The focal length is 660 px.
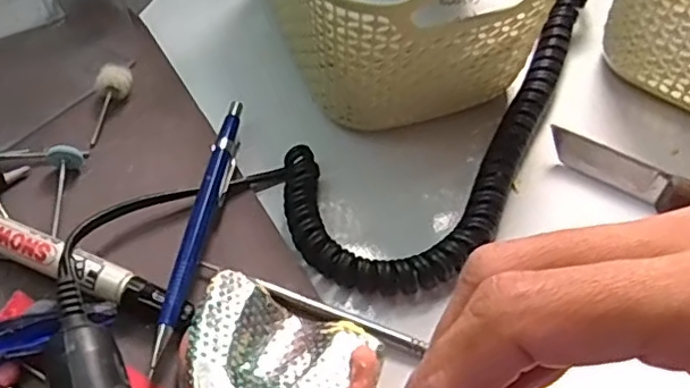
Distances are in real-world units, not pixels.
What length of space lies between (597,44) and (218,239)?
0.717 feet

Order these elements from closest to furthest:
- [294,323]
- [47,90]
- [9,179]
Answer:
1. [294,323]
2. [9,179]
3. [47,90]

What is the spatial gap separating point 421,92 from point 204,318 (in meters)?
0.139

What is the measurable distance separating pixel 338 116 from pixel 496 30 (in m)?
0.078

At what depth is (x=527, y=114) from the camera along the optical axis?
1.063ft

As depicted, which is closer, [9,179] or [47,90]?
[9,179]

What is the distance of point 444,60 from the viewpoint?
0.940 feet

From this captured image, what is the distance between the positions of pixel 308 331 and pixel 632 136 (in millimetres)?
187

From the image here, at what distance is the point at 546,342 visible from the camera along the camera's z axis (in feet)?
0.420

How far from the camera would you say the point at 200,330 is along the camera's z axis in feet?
0.772

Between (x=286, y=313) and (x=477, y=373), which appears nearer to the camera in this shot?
(x=477, y=373)

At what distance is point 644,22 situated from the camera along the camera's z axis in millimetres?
321

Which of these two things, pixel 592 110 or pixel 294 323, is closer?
pixel 294 323

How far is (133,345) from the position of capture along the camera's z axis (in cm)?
25.1

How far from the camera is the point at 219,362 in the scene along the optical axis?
8.98 inches

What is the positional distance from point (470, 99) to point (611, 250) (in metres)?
0.186

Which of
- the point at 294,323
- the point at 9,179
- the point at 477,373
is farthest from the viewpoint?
the point at 9,179

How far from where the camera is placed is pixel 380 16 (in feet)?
0.855

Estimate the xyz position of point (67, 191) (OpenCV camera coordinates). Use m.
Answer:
(-0.129, -0.001, 0.291)

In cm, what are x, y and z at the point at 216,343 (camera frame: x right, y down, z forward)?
(-4.7, 5.4, 23.3)

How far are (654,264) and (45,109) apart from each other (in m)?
0.285

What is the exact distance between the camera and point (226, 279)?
25.1 centimetres

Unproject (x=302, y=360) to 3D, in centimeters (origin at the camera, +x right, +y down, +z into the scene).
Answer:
(-1.6, 6.0, 23.8)
